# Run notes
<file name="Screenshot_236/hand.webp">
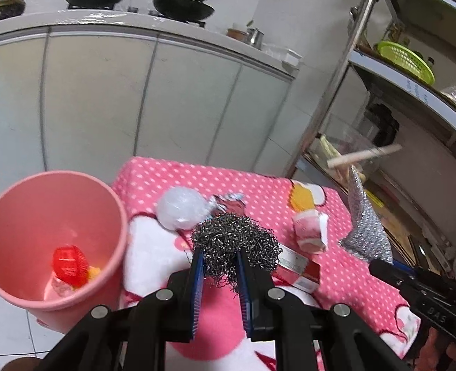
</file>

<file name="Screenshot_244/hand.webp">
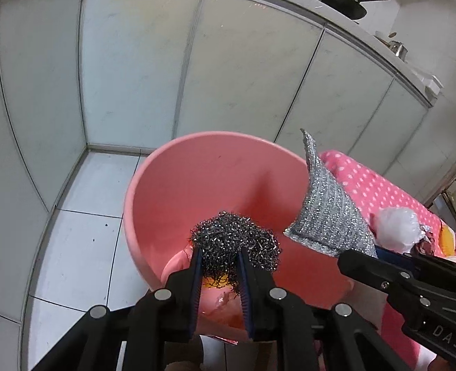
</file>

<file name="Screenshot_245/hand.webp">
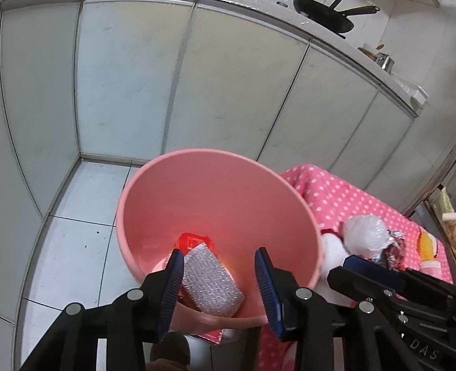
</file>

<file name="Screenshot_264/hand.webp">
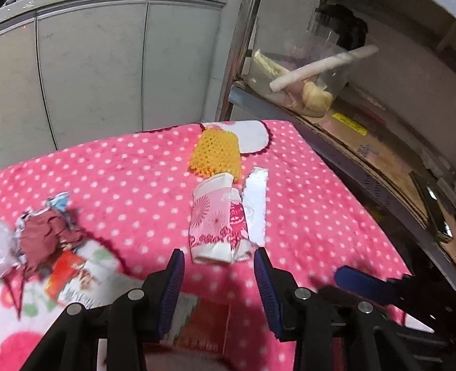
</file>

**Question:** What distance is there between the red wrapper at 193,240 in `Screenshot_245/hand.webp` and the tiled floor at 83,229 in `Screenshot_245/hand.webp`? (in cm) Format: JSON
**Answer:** {"estimate_cm": 49.7}

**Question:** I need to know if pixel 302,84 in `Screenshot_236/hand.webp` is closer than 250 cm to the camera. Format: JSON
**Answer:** {"estimate": true}

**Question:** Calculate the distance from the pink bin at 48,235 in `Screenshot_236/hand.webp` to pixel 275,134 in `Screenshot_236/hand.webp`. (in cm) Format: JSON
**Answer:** {"estimate_cm": 118.6}

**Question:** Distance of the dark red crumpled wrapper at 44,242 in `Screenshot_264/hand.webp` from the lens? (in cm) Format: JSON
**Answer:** {"estimate_cm": 11.1}

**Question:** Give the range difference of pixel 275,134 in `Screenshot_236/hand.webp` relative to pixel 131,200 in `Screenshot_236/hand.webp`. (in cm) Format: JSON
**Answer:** {"estimate_cm": 94.1}

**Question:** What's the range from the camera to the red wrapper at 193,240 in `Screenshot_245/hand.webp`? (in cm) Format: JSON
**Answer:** {"estimate_cm": 36.4}

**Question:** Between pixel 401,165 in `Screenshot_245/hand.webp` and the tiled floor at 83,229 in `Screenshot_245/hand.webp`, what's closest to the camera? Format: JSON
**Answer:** {"estimate": "tiled floor at 83,229 in `Screenshot_245/hand.webp`"}

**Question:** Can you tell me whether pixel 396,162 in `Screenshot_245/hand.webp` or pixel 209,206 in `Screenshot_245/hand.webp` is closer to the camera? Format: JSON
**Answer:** {"estimate": "pixel 209,206 in `Screenshot_245/hand.webp`"}

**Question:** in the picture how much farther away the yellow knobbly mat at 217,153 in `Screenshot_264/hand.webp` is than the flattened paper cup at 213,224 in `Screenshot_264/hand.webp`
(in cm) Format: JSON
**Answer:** {"estimate_cm": 8.8}

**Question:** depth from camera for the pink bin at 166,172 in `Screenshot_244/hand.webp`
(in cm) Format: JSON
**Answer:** {"estimate_cm": 22.2}

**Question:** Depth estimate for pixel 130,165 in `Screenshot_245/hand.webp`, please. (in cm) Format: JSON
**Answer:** {"estimate_cm": 86.2}

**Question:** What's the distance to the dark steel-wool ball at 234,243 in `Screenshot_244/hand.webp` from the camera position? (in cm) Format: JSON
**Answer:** {"estimate_cm": 12.5}

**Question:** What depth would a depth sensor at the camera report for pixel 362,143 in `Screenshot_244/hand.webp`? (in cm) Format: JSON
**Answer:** {"estimate_cm": 87.4}

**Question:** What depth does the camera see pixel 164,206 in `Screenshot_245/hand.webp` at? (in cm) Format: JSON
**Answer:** {"estimate_cm": 29.8}

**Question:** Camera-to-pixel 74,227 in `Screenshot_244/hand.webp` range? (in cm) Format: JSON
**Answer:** {"estimate_cm": 56.5}

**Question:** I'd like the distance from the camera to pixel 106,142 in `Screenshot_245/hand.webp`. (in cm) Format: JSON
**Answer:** {"estimate_cm": 76.5}

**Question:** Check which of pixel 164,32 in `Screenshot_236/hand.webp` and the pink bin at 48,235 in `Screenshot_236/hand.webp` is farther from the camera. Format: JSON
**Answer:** {"estimate": "pixel 164,32 in `Screenshot_236/hand.webp`"}

